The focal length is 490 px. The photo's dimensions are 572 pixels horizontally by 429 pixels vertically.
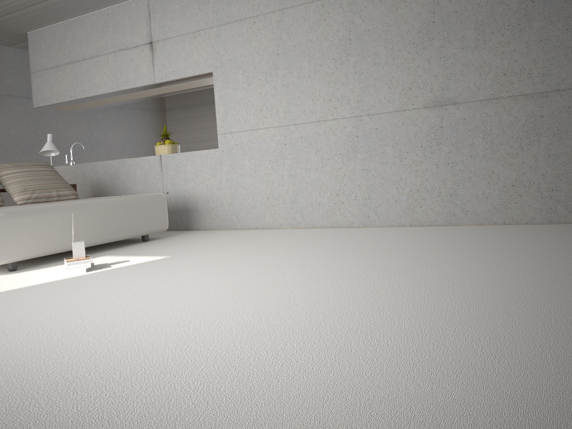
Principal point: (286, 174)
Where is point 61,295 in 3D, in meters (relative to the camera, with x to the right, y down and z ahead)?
(-1.38, 0.74, 3.05)

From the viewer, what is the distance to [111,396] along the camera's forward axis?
59.9 inches

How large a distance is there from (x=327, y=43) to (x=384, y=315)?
12.6ft

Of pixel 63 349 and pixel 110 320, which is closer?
pixel 63 349

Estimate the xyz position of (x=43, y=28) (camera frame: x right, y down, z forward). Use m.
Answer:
(-3.71, -2.24, 7.54)

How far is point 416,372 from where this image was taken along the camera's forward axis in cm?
152

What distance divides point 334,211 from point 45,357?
3811 millimetres

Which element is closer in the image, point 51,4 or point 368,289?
point 368,289

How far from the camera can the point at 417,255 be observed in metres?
3.44

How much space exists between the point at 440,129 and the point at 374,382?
378 centimetres

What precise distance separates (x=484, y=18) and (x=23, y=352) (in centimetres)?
451

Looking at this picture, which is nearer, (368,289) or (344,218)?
(368,289)

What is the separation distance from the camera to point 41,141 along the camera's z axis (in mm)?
8788

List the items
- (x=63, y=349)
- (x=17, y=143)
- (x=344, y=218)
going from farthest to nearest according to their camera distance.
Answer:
1. (x=17, y=143)
2. (x=344, y=218)
3. (x=63, y=349)

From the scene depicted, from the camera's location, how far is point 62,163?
360 inches

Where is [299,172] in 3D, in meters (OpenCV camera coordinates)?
(0.16, -0.02, 5.61)

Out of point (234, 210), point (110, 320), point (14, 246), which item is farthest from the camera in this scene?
point (234, 210)

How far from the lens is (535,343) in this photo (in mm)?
1678

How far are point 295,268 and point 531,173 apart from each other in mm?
2564

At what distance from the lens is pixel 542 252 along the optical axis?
10.5ft

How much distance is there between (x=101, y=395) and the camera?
5.04 feet

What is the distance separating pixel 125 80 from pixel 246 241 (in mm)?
3252

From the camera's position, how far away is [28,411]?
146 cm
